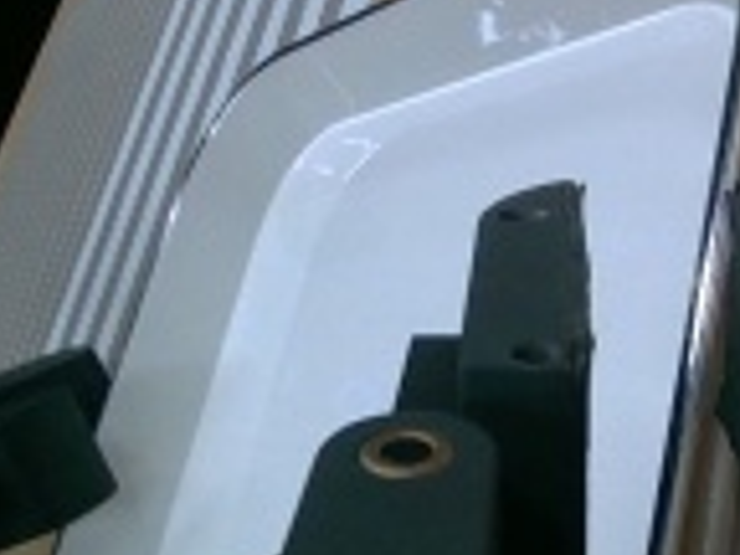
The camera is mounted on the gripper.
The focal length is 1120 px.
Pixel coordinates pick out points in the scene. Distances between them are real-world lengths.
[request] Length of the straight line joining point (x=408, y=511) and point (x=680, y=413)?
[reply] ~3.3 centimetres
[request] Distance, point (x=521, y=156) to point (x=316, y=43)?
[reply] ~5.3 centimetres
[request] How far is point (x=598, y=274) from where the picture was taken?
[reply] ~16.0 centimetres
